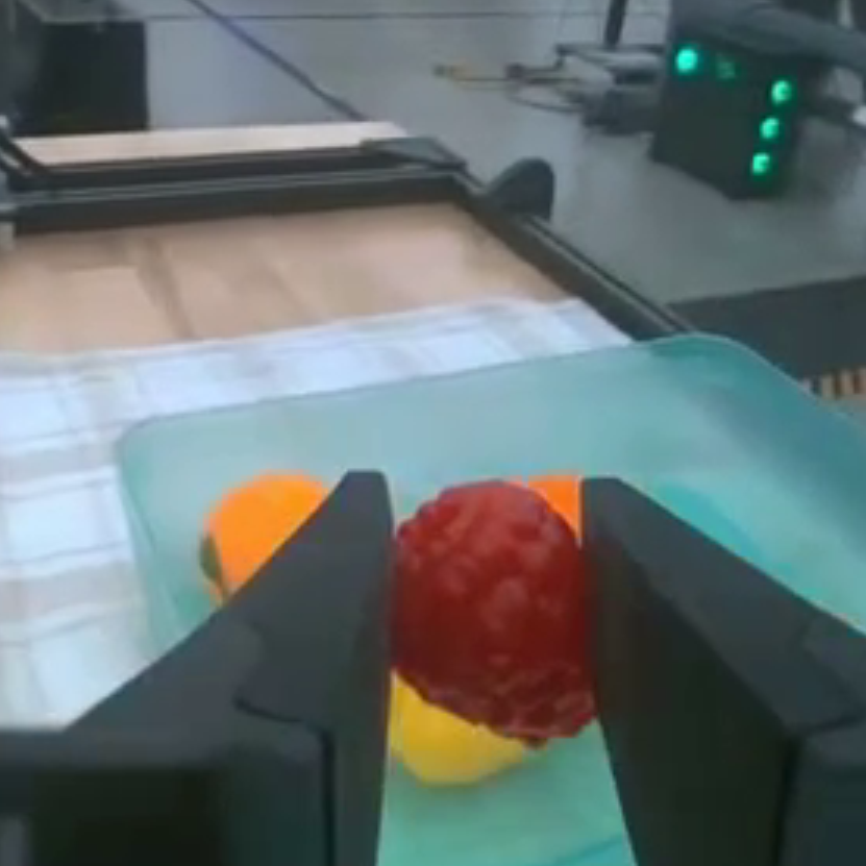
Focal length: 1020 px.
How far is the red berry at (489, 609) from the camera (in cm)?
10.3
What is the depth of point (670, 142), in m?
3.610
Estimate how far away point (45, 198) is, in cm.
62.6
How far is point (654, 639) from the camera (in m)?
0.077
